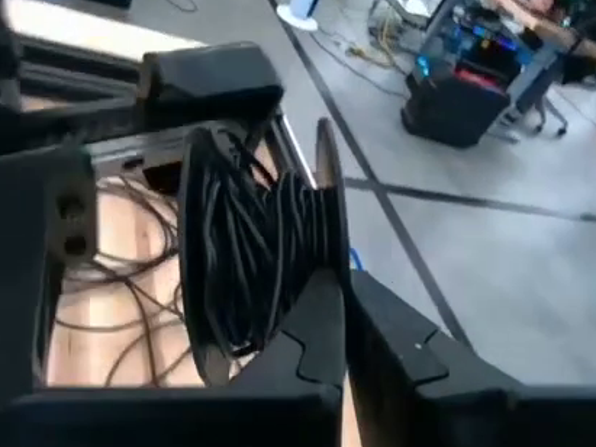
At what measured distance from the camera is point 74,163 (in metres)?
0.101

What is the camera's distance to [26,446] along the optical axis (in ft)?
0.111

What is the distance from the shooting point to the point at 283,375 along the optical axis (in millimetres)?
61

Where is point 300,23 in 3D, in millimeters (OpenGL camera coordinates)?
(21, 1378, -3187)

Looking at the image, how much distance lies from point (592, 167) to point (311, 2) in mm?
2500

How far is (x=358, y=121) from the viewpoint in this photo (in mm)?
2563

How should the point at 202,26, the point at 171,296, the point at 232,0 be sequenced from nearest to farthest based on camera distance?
1. the point at 171,296
2. the point at 202,26
3. the point at 232,0

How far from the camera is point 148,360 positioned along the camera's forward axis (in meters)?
0.299

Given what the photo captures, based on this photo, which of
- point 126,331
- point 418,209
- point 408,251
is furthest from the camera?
point 418,209

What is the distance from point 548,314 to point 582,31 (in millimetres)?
1808

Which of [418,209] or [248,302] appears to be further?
[418,209]

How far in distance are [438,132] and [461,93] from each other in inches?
10.47

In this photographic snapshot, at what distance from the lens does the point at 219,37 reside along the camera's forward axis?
8.495 ft

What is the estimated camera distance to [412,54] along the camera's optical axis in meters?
3.679

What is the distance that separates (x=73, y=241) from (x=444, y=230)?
2.154 metres

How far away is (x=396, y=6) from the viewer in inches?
145.53

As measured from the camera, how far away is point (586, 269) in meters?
2.454

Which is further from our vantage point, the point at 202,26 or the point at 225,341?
the point at 202,26

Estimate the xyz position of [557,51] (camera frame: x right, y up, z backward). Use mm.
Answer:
(1495, 989, -2644)

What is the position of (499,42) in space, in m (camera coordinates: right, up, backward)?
(1.205, 1.079, -2.749)

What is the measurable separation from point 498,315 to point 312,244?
1970 millimetres

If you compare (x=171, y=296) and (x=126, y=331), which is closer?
(x=126, y=331)

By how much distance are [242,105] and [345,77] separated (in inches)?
115.92
